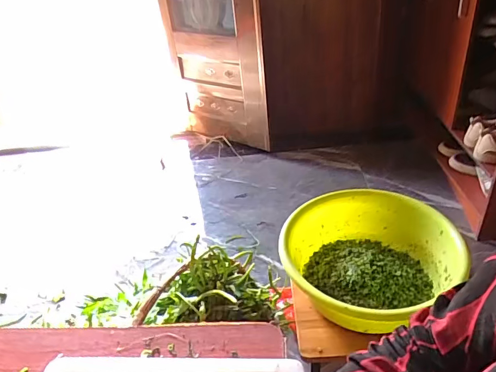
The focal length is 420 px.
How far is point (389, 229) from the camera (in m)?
0.829
